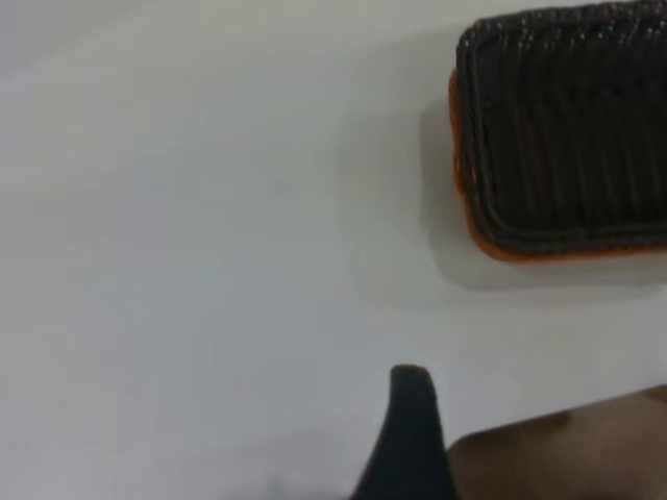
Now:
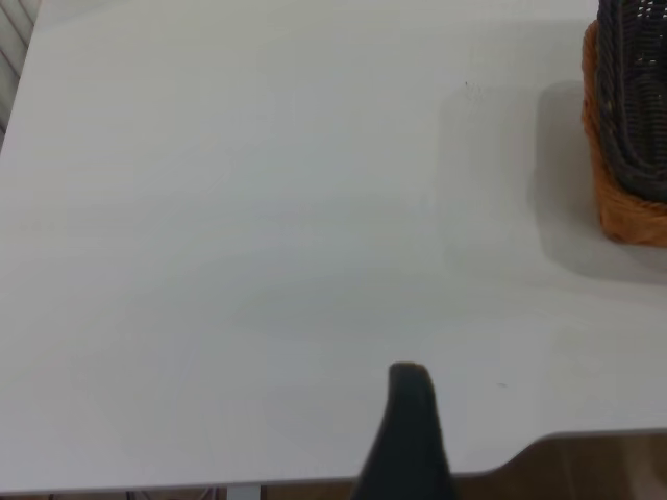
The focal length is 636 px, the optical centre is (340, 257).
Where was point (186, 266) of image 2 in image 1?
[127, 348]
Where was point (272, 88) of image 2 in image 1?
[170, 148]
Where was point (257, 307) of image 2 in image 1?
[201, 375]
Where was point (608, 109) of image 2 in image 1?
[472, 180]
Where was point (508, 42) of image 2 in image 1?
[384, 63]
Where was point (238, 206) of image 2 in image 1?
[163, 280]
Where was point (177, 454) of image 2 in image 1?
out of view
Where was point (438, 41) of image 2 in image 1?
[319, 72]
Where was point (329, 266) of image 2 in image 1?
[257, 323]
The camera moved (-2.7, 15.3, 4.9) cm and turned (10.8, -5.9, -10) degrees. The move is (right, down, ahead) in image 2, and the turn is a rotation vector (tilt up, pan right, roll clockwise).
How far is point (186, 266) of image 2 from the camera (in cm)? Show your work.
In image 1: (127, 348)
Lens distortion: small
Corrected for the turn = (127, 348) rotated by (-10.8, 5.9, 10) degrees = (168, 436)
Shift in y = 436 - 266 = 170 px
Pixels from centre = 436 - 257 = 179 px
Depth = (focal length * move down - pixels from centre * move ahead) / shift = (636 * 15.3 - 179 * 4.9) / 170 = (9730.8 - 877.1) / 170 = 8853.7 / 170 = 52.1 cm
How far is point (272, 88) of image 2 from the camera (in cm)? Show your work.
In image 1: (170, 148)
Lens distortion: small
Corrected for the turn = (170, 148) rotated by (-10.8, 5.9, 10) degrees = (251, 248)
Shift in y = 248 - 88 = 160 px
Pixels from centre = 248 - 257 = -9 px
Depth = (focal length * move down - pixels from centre * move ahead) / shift = (636 * 15.3 - (-9) * 4.9) / 160 = (9730.8 - (-44.1)) / 160 = 9774.9 / 160 = 61.1 cm
